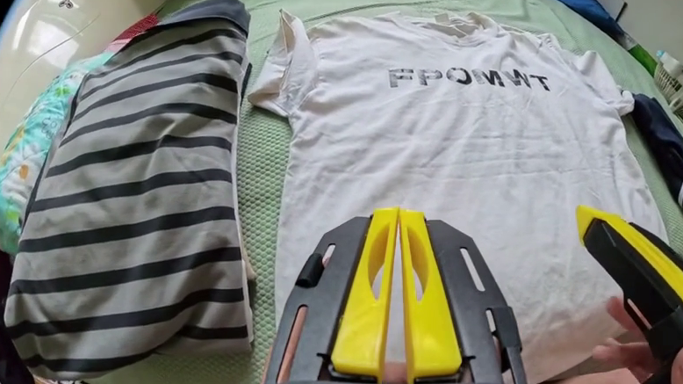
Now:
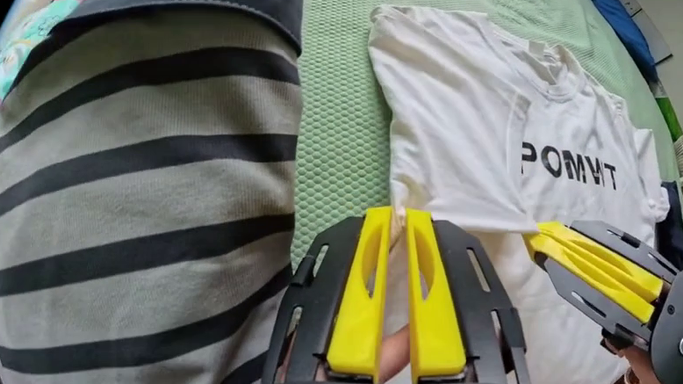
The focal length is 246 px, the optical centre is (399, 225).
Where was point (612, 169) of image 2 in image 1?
[541, 78]
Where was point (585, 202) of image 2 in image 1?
[505, 98]
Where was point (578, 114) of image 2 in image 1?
[491, 48]
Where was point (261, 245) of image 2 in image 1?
[220, 89]
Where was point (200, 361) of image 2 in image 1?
[177, 119]
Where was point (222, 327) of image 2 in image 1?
[192, 109]
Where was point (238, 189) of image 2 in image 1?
[215, 66]
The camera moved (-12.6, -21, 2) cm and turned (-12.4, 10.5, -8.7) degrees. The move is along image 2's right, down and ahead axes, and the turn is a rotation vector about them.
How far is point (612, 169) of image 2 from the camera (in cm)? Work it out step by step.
In image 1: (541, 78)
Lens distortion: too large to triangulate
Estimated depth: about 32.0 cm
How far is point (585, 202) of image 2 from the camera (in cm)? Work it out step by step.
In image 1: (505, 98)
Lens distortion: too large to triangulate
Estimated depth: about 28.8 cm
